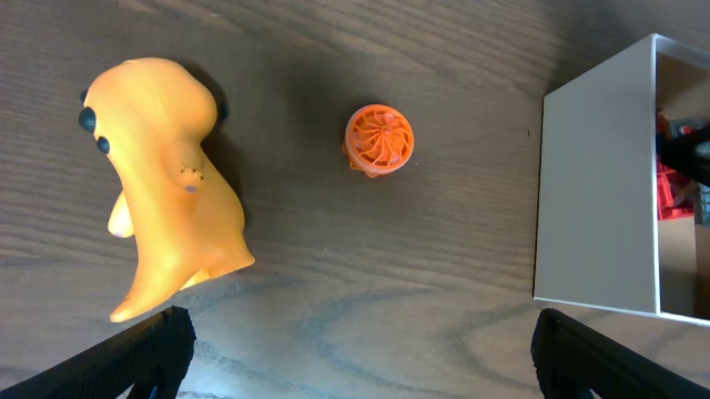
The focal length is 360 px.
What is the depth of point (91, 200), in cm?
23.2
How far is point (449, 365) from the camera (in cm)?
27.4
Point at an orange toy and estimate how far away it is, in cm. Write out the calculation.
Pixel: (149, 112)
Endpoints: (127, 61), (182, 288)
Apparent size = √((182 − 127)² + (288 − 61)²) = 234 px
Physical size ≈ 12.9 cm
Distance from the camera = focal length × physical size ÷ apparent size = 360 × 12.9 ÷ 234 = 19.8 cm
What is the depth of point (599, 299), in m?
0.235
